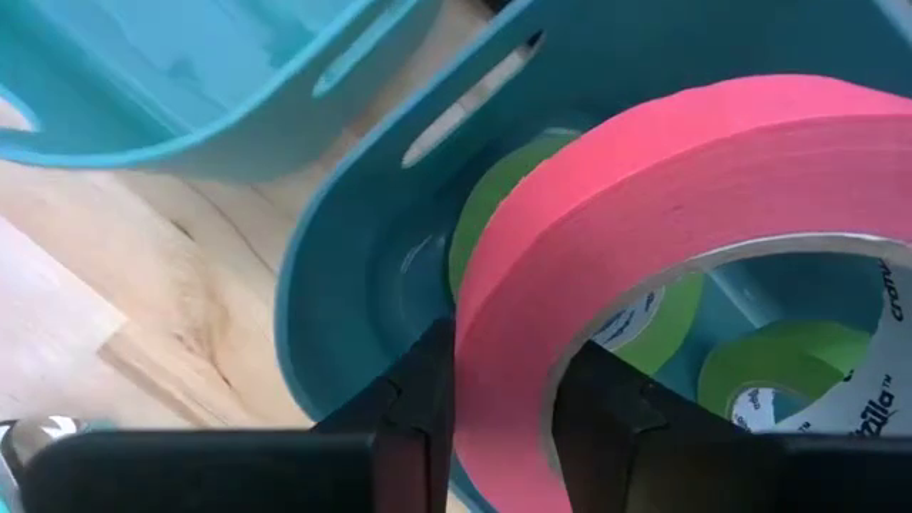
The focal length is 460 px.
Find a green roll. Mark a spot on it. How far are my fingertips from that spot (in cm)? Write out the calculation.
Where the fingertips would meet: at (502, 337), depth ≈ 10.9 cm
Green roll: at (795, 356), depth ≈ 17.3 cm
Forward = object depth − fingertip depth = 17.3 − 10.9 = 6.4 cm
Right of the fingertips ≈ 11.7 cm
Down from the fingertips ≈ 1.9 cm
Straight-line distance = √(forward² + right² + down²) = √(6.4² + 11.7² + 1.9²) = 13.5 cm
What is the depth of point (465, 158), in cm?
20.4
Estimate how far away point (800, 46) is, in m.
0.144
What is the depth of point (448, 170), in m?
0.201
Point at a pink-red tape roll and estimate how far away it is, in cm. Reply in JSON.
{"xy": [755, 157], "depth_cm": 6.3}
